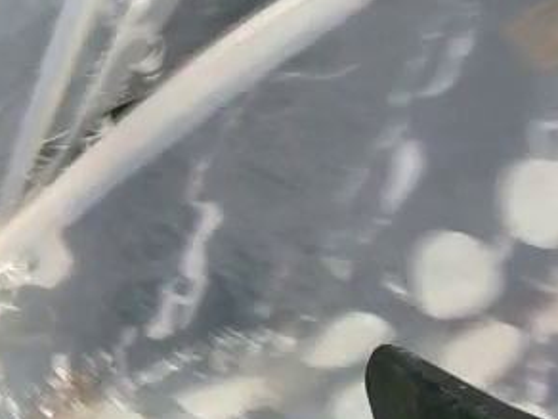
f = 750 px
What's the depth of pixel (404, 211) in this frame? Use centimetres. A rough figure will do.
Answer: 27 cm.
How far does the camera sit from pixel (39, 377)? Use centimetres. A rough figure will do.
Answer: 25 cm.
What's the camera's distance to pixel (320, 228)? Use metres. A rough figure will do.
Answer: 0.27 m.
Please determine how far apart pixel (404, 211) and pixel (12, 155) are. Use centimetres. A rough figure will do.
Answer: 14 cm.
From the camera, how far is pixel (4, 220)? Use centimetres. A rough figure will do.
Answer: 23 cm.
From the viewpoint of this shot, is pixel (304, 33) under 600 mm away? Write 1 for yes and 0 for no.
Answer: 1
